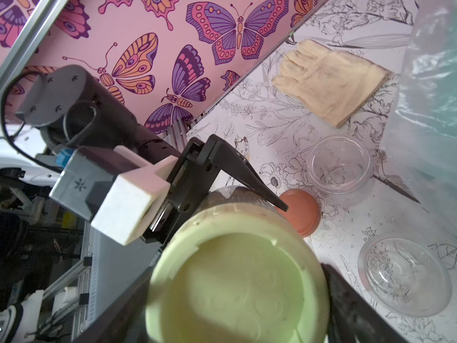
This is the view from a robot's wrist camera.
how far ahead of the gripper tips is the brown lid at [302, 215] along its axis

Approx. 21.3 centimeters.

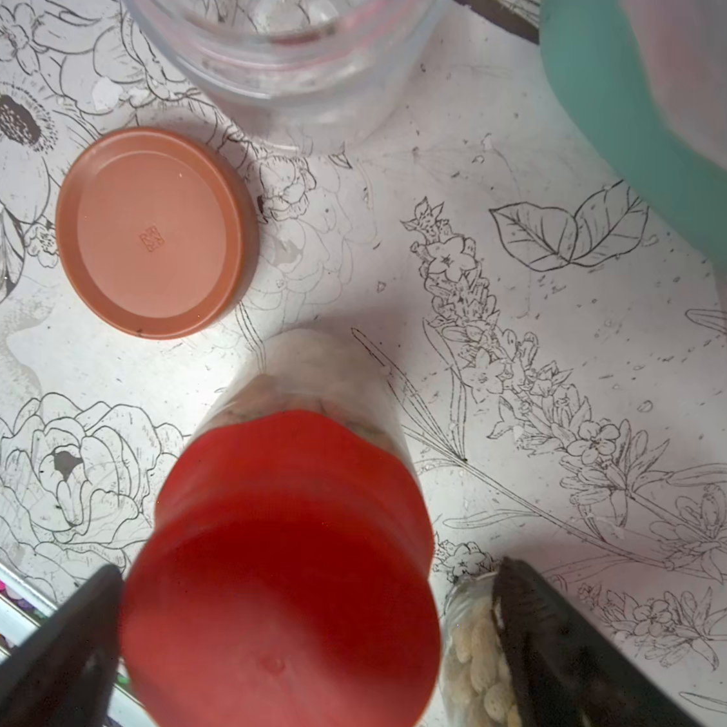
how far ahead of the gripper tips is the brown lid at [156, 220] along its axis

Approx. 11.9 centimeters.

